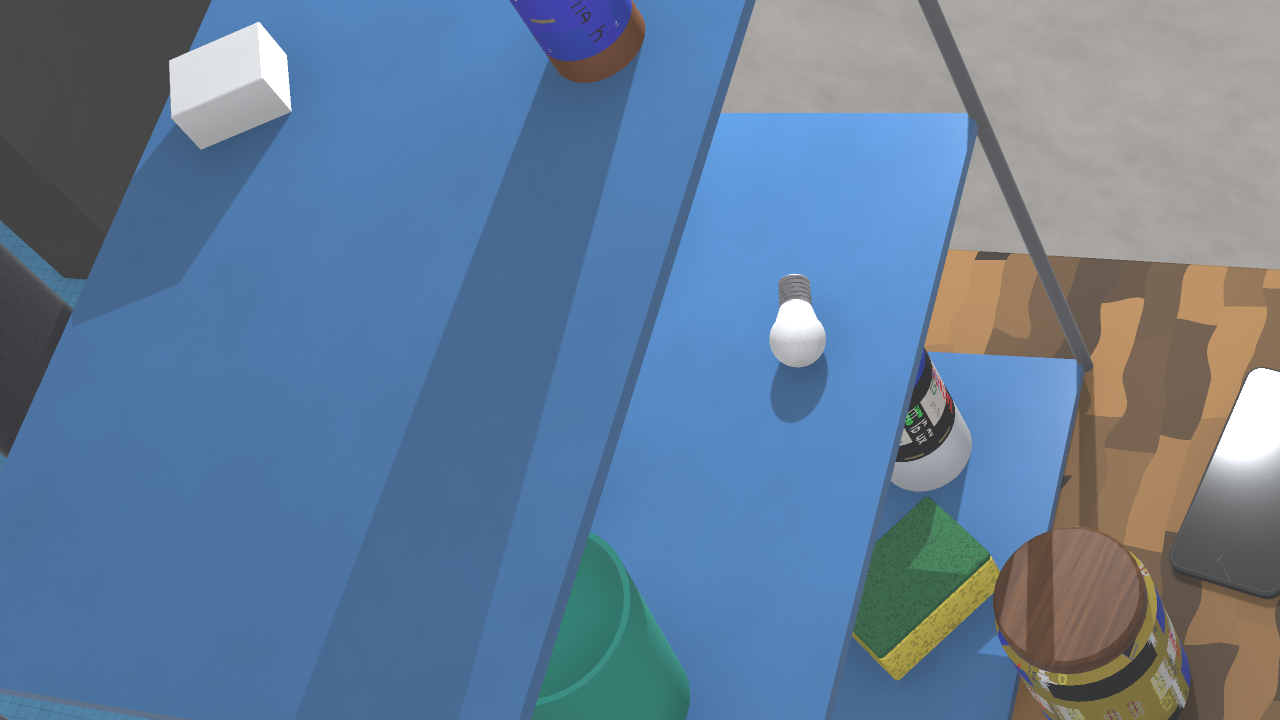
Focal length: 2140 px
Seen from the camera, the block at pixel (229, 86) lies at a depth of 0.9 m.
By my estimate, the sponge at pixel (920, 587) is 1.3 m from the camera.
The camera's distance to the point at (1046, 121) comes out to 1.7 m.
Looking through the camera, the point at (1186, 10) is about 1.5 m away.
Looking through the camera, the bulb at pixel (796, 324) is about 1.1 m away.
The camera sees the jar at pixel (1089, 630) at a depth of 1.1 m.
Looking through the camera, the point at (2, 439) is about 1.0 m away.
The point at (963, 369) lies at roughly 1.4 m from the camera.
